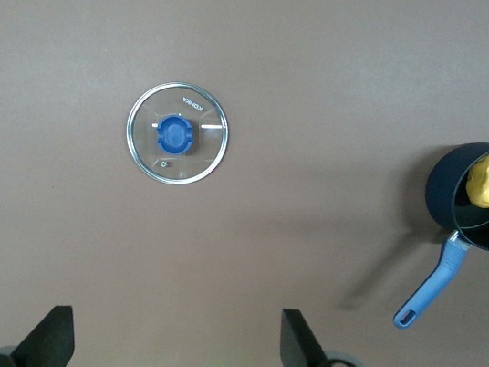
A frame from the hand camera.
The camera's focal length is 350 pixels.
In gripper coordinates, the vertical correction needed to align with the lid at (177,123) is 139mm up.
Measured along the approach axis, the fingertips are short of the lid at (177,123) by 399mm.
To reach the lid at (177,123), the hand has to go left.
